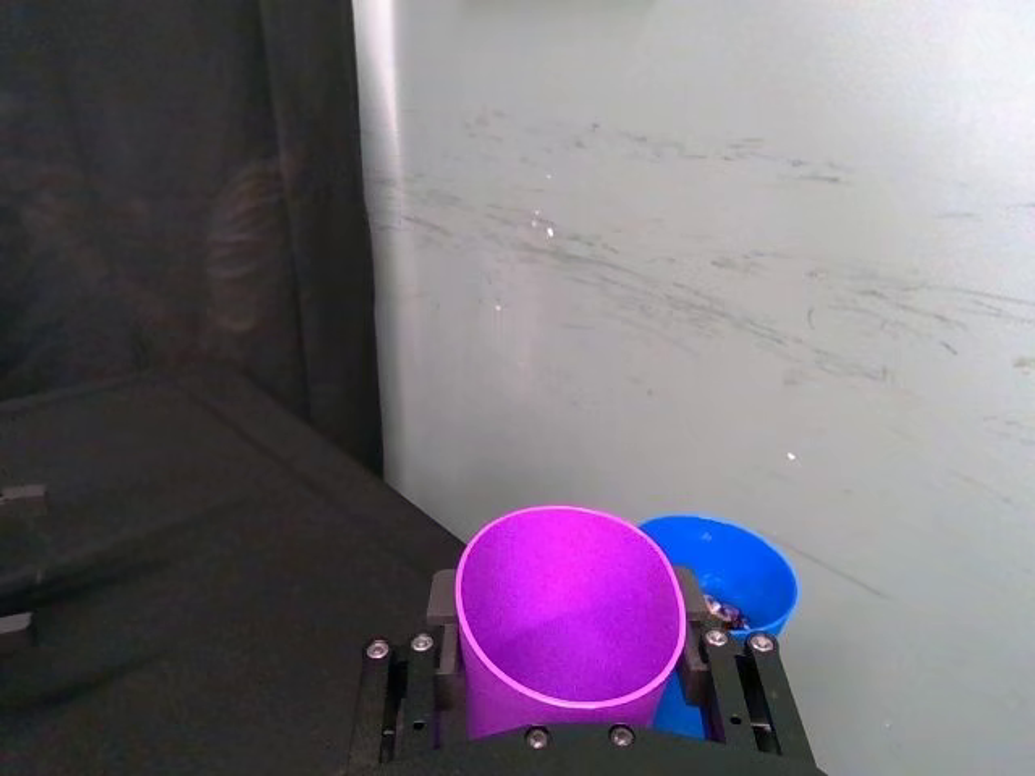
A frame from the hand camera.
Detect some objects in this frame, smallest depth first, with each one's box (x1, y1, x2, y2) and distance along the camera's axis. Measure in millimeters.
small shiny object: [610, 724, 636, 749]; 91 mm
small shiny object: [526, 728, 550, 750]; 91 mm
blue plastic cup: [640, 516, 799, 739]; 255 mm
black cloth: [0, 372, 461, 776]; 456 mm
black cloth: [0, 0, 382, 470]; 715 mm

